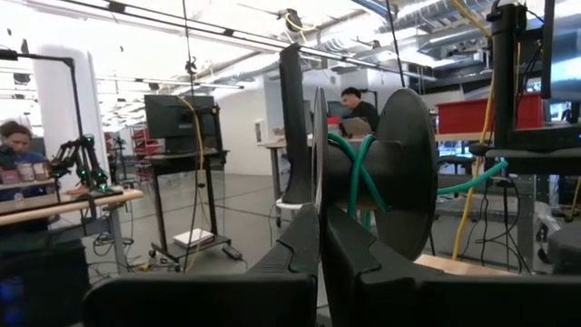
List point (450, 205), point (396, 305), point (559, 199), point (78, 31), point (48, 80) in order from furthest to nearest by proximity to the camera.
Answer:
point (78, 31), point (559, 199), point (48, 80), point (450, 205), point (396, 305)

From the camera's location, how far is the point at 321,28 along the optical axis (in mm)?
4874

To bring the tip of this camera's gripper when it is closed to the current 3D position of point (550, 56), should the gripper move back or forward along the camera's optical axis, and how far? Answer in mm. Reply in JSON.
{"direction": "forward", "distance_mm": 531}

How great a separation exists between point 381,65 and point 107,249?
4.984m

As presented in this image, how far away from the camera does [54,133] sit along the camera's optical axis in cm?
250.0

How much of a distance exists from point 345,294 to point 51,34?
4.649 meters

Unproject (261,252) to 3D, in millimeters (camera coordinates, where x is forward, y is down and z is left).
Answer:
(2702, 796, 285)

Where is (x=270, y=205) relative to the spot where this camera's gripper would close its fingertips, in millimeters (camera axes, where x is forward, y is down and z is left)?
(4047, 536, 332)

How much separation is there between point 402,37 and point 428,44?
44.6 cm

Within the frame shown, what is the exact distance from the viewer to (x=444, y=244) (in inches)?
100.54

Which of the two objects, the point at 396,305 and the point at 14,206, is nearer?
the point at 396,305

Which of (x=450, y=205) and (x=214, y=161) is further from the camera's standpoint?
(x=214, y=161)

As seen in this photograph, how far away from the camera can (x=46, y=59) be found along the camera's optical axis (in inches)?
88.37

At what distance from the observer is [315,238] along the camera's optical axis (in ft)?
0.247

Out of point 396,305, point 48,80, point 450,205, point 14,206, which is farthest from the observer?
point 48,80

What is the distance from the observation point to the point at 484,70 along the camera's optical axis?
4884mm

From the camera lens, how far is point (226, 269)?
2.443 meters

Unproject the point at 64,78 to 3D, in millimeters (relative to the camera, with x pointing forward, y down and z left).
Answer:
(2435, -735, 1910)

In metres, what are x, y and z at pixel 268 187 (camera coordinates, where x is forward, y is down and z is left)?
(5.150, 0.370, 0.431)

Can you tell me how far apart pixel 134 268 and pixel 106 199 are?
0.971 metres

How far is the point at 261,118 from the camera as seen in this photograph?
5690 mm

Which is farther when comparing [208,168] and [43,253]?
[208,168]

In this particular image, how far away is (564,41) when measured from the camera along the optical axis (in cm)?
64.4

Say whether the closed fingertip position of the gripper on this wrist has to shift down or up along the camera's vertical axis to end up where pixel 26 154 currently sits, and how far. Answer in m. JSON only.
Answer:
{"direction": "up", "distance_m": 0.095}

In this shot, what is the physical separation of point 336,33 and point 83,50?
3620 mm

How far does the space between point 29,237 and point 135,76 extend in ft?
12.139

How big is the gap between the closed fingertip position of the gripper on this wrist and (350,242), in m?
0.037
